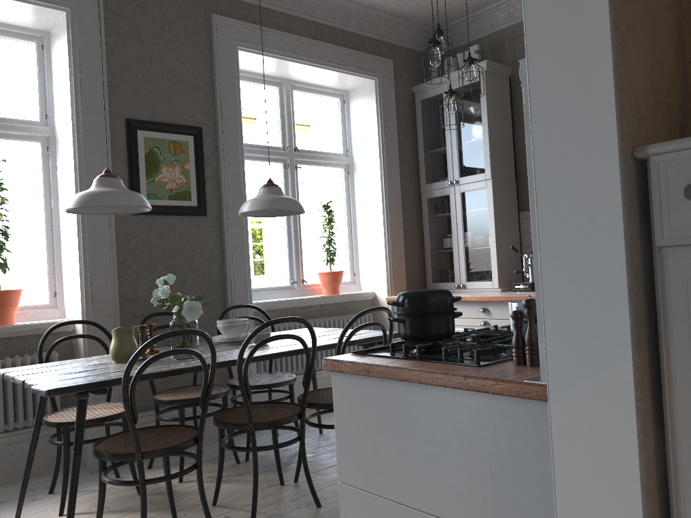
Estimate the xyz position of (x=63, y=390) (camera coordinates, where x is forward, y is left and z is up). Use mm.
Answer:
(2342, 1074, -503)

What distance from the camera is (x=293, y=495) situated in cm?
301

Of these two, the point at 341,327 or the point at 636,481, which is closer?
the point at 636,481

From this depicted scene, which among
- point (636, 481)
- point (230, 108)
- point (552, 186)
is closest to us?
point (636, 481)

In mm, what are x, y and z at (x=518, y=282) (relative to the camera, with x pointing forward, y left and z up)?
(5039, -1461, -196)

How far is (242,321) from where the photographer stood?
3431mm

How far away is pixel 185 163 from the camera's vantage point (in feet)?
13.6

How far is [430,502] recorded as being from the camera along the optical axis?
1463 millimetres

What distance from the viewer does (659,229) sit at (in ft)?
3.29

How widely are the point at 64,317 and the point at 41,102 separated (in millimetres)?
1394

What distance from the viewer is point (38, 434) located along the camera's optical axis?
2.96m

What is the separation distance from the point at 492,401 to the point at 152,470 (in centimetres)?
286

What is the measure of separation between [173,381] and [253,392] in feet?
1.73

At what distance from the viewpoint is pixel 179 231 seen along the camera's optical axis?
4086 mm

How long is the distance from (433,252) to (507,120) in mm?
1310

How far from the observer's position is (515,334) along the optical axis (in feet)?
4.69

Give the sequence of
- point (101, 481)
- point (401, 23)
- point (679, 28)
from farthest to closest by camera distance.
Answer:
point (401, 23) → point (101, 481) → point (679, 28)

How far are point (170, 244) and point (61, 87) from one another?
1167 mm

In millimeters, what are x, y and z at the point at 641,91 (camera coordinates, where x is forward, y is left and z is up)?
(1072, -538, 304)

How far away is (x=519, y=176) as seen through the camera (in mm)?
5151

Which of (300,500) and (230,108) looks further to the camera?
(230,108)

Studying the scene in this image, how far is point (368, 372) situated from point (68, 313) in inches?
115

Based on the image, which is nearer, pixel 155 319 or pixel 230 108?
pixel 155 319
